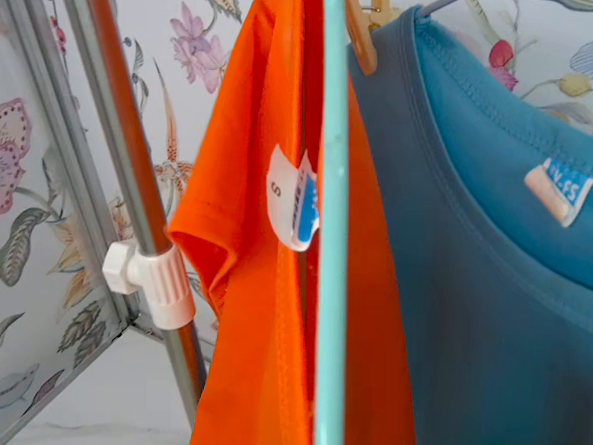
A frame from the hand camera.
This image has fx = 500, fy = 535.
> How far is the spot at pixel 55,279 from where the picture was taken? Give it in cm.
75.5
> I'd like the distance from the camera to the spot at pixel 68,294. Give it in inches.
30.7
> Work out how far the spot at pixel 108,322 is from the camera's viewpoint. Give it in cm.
86.1
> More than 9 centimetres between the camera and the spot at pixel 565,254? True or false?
True.
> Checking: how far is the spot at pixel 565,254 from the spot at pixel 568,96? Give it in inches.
10.0
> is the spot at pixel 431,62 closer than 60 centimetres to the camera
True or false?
True.
